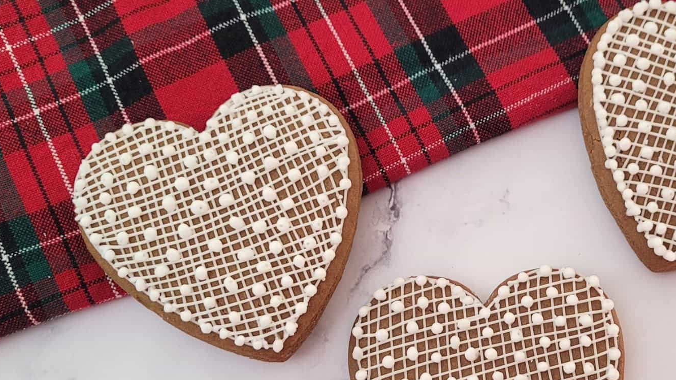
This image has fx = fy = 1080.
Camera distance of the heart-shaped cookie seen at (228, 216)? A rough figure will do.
32 cm
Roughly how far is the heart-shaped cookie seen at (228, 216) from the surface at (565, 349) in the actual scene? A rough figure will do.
11 cm
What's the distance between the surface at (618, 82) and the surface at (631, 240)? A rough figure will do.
5 cm
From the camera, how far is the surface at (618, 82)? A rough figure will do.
33 cm
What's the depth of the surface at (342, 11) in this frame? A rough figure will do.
35 cm
